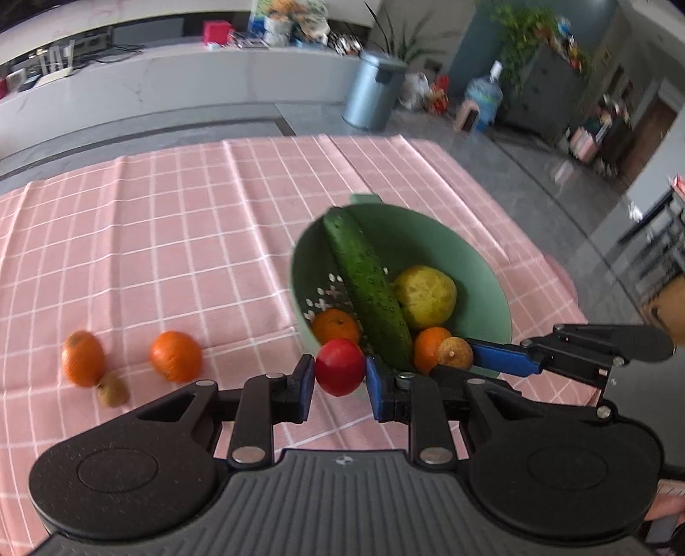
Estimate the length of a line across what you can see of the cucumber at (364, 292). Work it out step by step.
Physical span ≈ 3.7 cm
Edge pixels: (349, 298), (391, 282)
Apparent span = √((391 - 349)² + (298 - 282)²) = 45 px
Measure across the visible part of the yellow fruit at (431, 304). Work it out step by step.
Physical span ≈ 6.2 cm
Edge pixels: (415, 265), (441, 326)
Apparent span = √((441 - 415)² + (326 - 265)²) = 66 px
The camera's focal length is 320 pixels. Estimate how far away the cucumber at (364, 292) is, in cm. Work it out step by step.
Depth = focal length × physical span / apparent span = 320 × 3.7 / 45 = 26.3 cm
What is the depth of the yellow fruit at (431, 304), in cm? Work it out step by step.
Depth = focal length × physical span / apparent span = 320 × 6.2 / 66 = 30.1 cm
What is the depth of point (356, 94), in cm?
137.7
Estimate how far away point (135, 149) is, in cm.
99.9
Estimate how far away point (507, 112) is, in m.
2.129
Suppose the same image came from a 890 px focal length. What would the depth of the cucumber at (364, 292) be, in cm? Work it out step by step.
Depth = focal length × physical span / apparent span = 890 × 3.7 / 45 = 73.2 cm
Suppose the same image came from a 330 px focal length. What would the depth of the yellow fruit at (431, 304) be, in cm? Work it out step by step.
Depth = focal length × physical span / apparent span = 330 × 6.2 / 66 = 31.0 cm
